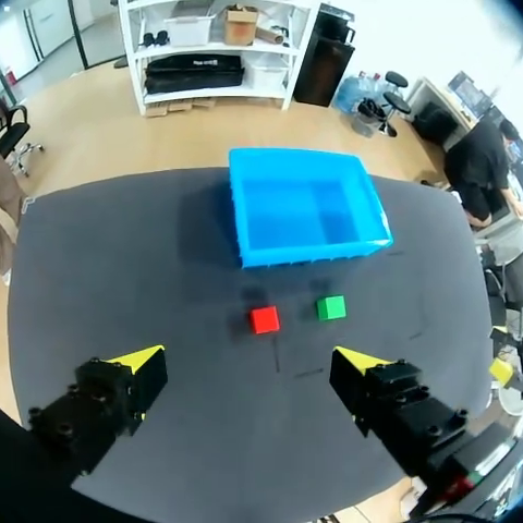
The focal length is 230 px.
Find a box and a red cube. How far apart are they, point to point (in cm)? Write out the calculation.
Box: at (308, 252), depth ~ 27.8 cm
Red cube: at (264, 319), depth ~ 27.9 cm
Offset across the image ~ 10.1 cm
Depth offset = 27.9 - 27.8 = 0.1 cm
Total distance = sqrt(offset across the image**2 + depth offset**2) = sqrt(10.1**2 + 0.1**2) = 10.1 cm
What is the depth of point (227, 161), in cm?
125.7
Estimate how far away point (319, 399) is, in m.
0.280
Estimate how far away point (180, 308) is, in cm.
29.7
